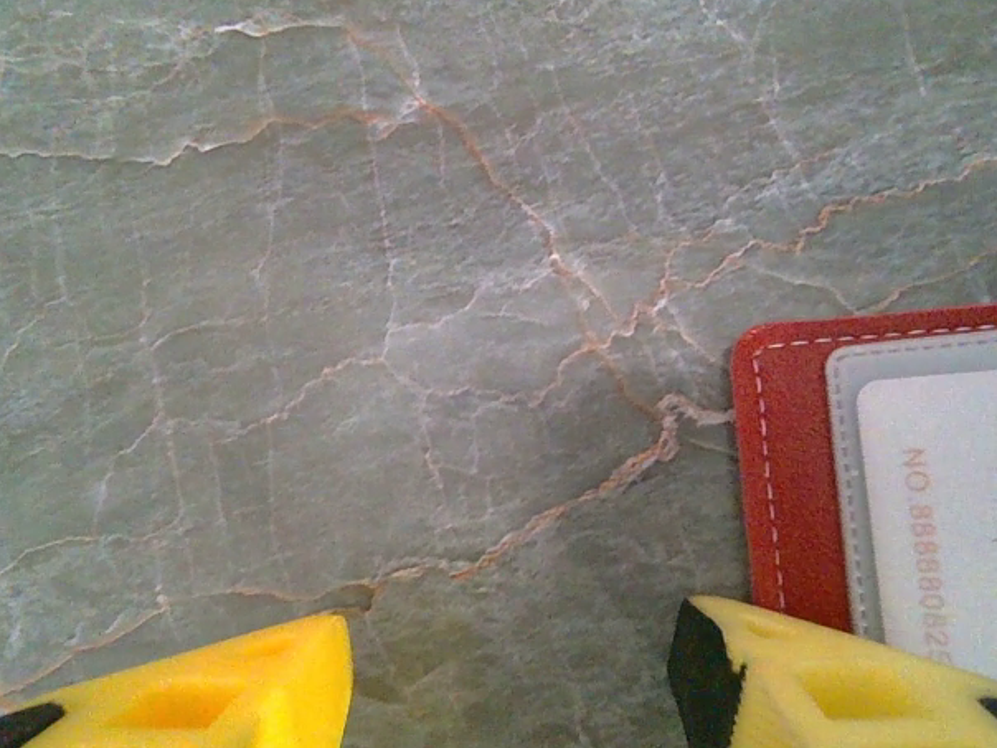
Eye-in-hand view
What would it take, sideways and vertically, for the arm to point at the red bi-fold card holder at pixel 829,388? A rough figure will do. 0.04 m to the right / 0.03 m up
